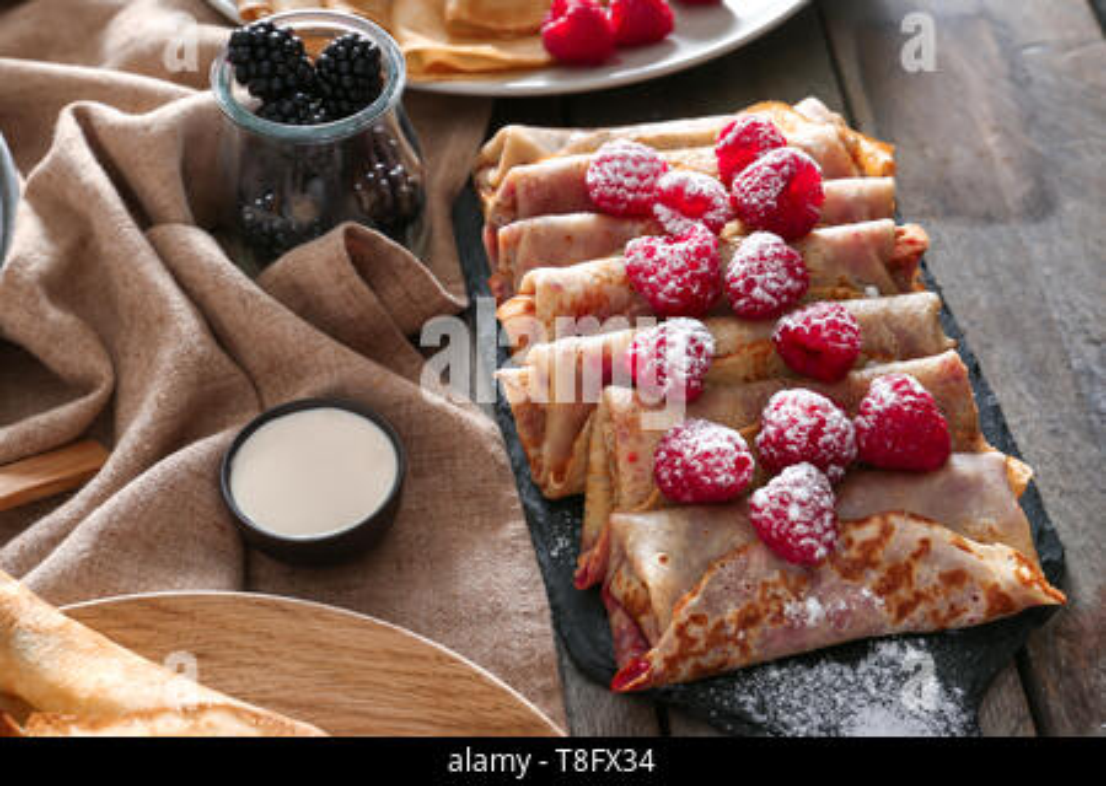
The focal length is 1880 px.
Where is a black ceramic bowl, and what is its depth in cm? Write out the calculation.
Location: (333, 539)
Opposite edges: (222, 485), (396, 504)
Apparent size = sqrt((396 - 222)**2 + (504 - 485)**2) = 175 px
Real size ~ 4.9 cm
Depth = focal length * real size / apparent size = 1880 * 4.9 / 175 = 52.6 cm
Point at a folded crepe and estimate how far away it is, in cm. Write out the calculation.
Location: (839, 600)
Opposite edges: (613, 615), (1026, 531)
Apparent size = sqrt((1026 - 613)**2 + (615 - 531)**2) = 421 px
Real size ~ 11.6 cm
Depth = focal length * real size / apparent size = 1880 * 11.6 / 421 = 51.8 cm
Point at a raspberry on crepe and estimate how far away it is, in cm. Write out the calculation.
Location: (677, 273)
Opposite edges: (627, 266), (721, 278)
Apparent size = sqrt((721 - 627)**2 + (278 - 266)**2) = 95 px
Real size ~ 2.8 cm
Depth = focal length * real size / apparent size = 1880 * 2.8 / 95 = 55.4 cm
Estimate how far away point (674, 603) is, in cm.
51.1
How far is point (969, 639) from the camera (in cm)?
52.1
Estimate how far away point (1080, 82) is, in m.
0.691
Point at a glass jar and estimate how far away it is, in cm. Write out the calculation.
Location: (320, 155)
Opposite edges: (259, 268), (372, 23)
Apparent size = sqrt((372 - 259)**2 + (268 - 23)**2) = 270 px
Real size ~ 8.6 cm
Depth = focal length * real size / apparent size = 1880 * 8.6 / 270 = 59.9 cm
